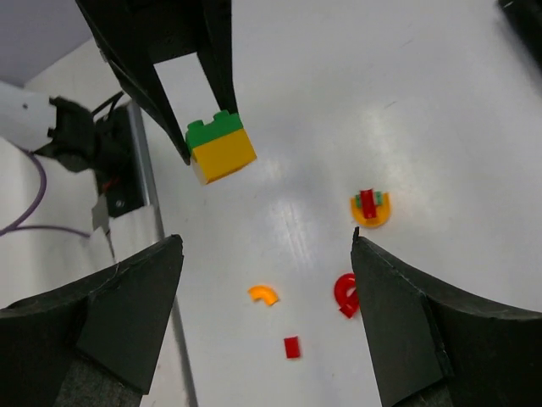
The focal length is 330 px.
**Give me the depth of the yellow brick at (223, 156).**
185 mm.

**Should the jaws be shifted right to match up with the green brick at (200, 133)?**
No.

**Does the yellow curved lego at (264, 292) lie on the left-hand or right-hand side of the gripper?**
Left.

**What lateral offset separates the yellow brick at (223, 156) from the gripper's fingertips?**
Left 26 mm.

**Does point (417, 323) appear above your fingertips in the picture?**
No.

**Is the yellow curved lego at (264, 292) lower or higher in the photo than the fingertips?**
Lower.

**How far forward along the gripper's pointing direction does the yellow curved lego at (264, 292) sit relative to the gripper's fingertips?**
107 mm.

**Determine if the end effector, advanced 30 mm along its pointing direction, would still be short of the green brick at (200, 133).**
Yes.

